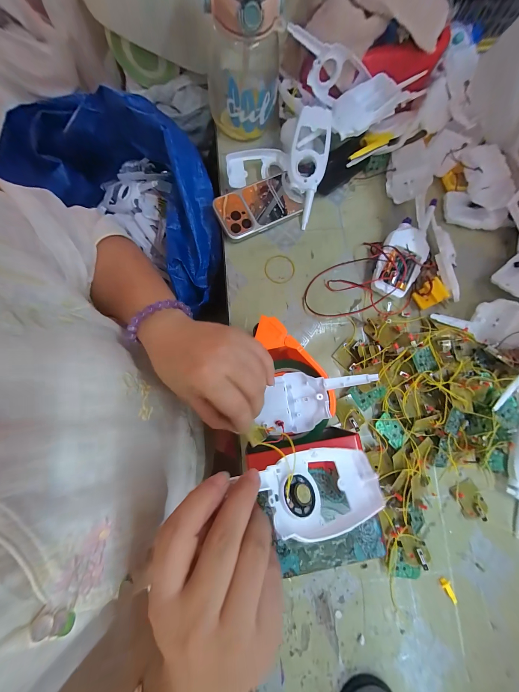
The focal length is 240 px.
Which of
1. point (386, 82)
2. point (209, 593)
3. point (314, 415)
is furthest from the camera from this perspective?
point (386, 82)

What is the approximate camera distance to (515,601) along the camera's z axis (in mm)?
291

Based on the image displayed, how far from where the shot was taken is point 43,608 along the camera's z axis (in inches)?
5.78

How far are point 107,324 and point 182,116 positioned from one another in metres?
0.530

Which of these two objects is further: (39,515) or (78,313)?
(78,313)

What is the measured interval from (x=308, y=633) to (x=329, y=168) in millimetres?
657

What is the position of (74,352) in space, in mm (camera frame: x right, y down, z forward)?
(-142, 5, 184)

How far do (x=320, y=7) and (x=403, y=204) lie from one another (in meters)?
0.287

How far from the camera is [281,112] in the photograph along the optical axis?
41.1 cm

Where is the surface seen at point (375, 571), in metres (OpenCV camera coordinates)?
(0.144, 0.280, 0.297)

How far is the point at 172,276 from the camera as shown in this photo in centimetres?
39.2

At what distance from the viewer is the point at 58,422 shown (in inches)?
6.52

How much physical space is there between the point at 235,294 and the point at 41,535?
31.4 cm

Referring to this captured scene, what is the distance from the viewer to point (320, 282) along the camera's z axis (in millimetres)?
380

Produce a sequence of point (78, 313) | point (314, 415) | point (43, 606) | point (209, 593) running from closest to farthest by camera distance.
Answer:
point (209, 593), point (43, 606), point (78, 313), point (314, 415)

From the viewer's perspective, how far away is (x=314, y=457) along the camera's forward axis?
21.5cm

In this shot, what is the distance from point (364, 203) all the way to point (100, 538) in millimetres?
545

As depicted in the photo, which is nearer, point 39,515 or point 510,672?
point 39,515

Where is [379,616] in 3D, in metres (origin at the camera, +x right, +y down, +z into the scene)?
(0.143, 0.323, 0.285)

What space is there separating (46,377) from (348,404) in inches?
12.58

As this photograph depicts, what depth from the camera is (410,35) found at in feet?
1.109

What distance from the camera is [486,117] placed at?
0.372 meters

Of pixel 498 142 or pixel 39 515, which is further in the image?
pixel 498 142
